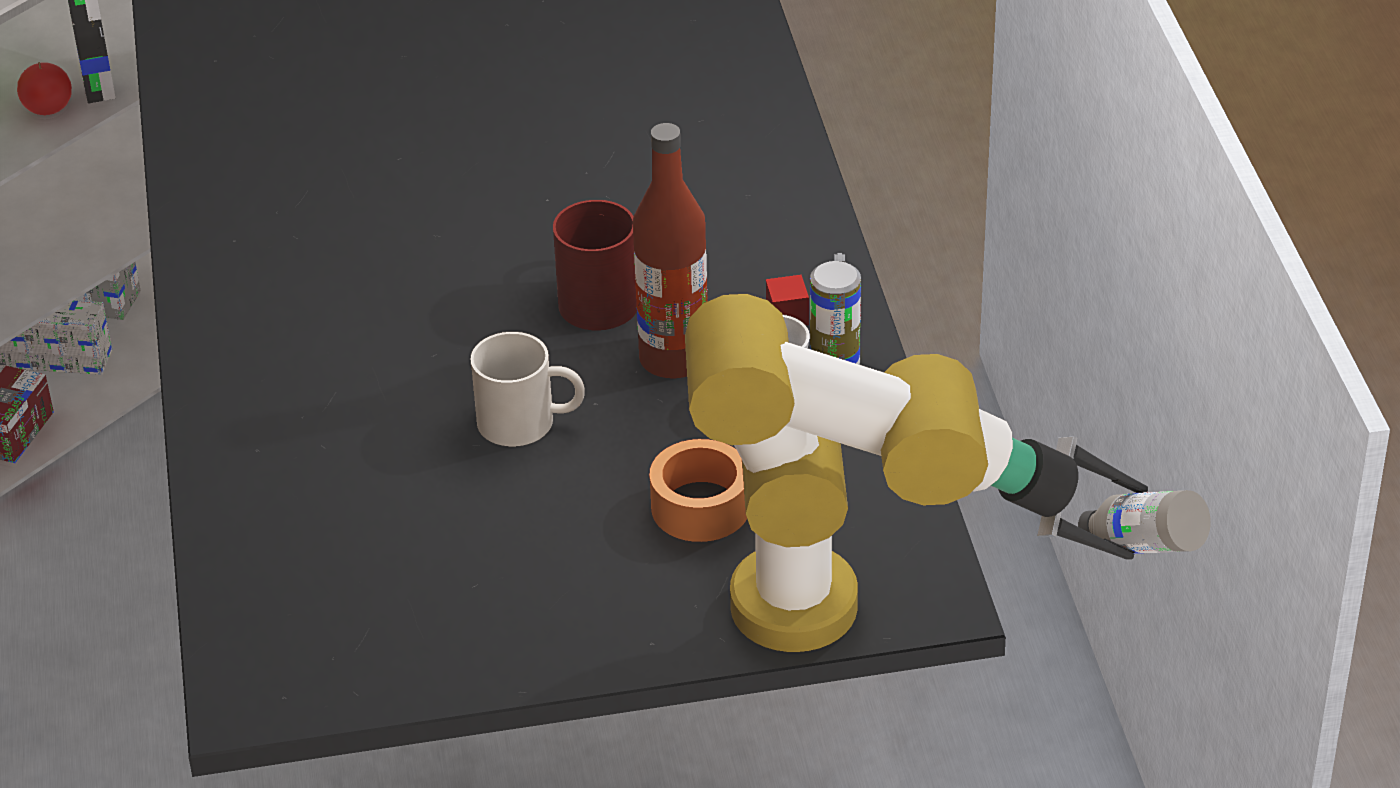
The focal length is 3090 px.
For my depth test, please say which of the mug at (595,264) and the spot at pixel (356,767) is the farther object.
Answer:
The spot at pixel (356,767)
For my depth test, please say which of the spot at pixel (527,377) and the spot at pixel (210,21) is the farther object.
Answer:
The spot at pixel (210,21)
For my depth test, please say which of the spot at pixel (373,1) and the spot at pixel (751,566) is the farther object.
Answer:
The spot at pixel (373,1)
